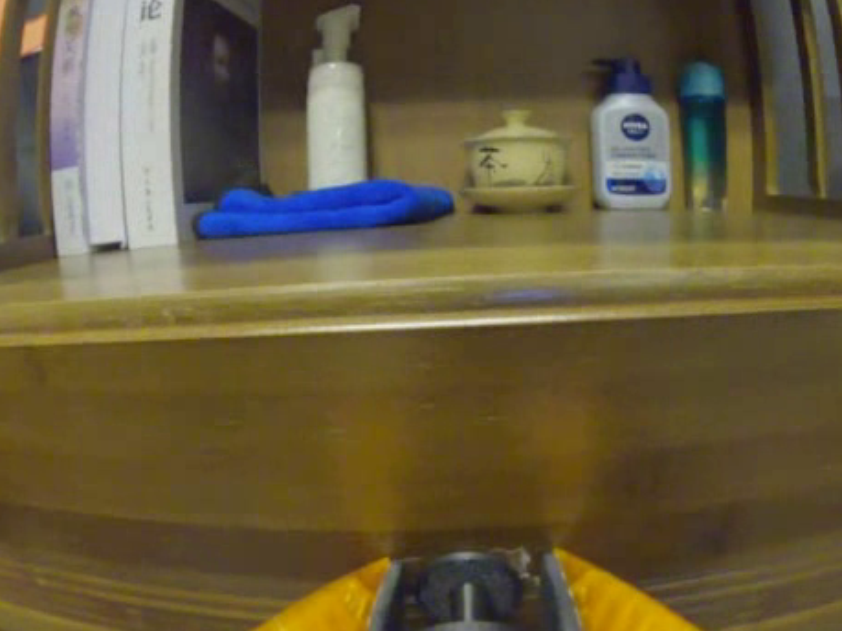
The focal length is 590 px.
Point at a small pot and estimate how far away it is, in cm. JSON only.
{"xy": [516, 154], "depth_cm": 38.4}
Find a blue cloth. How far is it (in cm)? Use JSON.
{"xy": [378, 200], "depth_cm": 33.1}
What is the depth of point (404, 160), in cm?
45.2
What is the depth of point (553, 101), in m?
0.440
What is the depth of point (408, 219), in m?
0.333
